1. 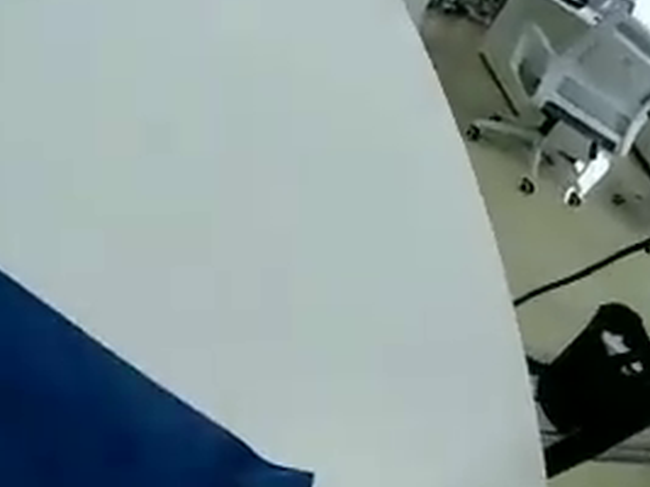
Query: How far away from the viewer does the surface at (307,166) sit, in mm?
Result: Around 271mm.
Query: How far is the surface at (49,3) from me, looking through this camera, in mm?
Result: Around 339mm.
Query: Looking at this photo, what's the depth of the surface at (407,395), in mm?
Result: Around 191mm.
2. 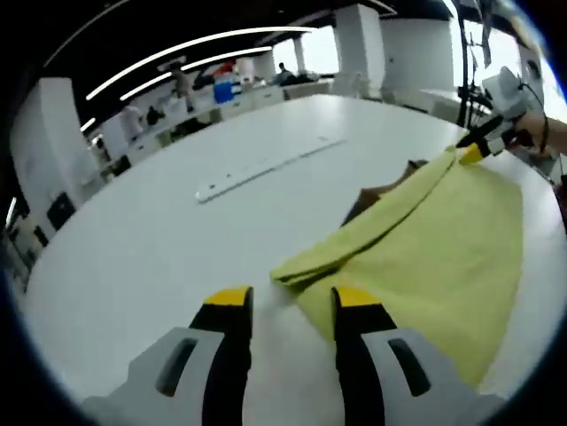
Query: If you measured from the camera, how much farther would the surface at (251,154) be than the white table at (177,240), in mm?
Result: Around 155mm.
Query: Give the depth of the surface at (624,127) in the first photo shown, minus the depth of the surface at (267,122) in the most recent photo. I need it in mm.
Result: 1363mm.
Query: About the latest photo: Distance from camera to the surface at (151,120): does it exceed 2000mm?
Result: Yes.
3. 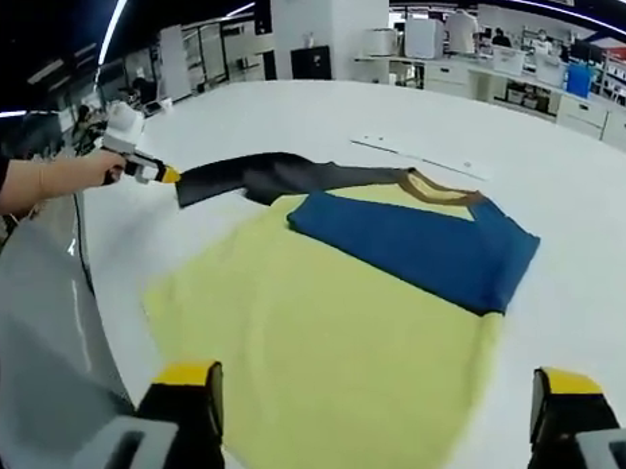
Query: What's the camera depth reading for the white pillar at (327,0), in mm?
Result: Around 2114mm.
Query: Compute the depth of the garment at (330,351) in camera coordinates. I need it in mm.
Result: Around 234mm.
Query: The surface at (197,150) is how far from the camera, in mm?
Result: Around 715mm.
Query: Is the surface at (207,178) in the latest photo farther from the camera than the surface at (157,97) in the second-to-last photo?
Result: No.
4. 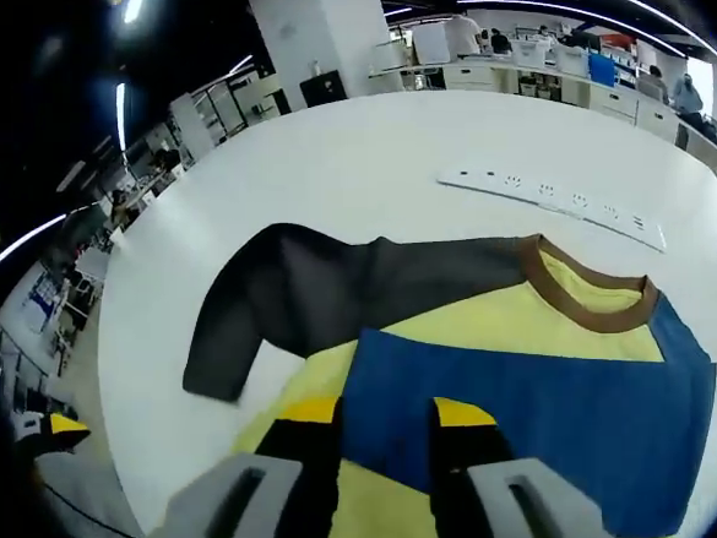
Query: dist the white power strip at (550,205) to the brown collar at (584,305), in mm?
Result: Around 130mm.
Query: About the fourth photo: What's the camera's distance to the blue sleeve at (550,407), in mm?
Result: Around 103mm.
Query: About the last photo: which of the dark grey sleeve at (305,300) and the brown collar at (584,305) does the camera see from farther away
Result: The dark grey sleeve.
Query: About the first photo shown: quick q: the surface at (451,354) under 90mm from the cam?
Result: No.
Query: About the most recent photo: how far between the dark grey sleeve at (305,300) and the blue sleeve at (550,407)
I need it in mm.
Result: Around 196mm.
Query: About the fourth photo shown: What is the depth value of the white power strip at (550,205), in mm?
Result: Around 212mm.
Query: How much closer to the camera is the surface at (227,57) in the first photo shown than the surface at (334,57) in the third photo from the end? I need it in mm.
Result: 3486mm.
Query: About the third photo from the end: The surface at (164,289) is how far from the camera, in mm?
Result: Around 148mm.
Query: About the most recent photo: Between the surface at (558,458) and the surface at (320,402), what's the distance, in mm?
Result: Around 136mm.
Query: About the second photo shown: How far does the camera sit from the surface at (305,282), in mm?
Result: Around 137mm.
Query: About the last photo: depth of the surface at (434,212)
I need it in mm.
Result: Around 255mm.
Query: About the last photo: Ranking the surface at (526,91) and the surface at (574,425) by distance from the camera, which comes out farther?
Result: The surface at (526,91).
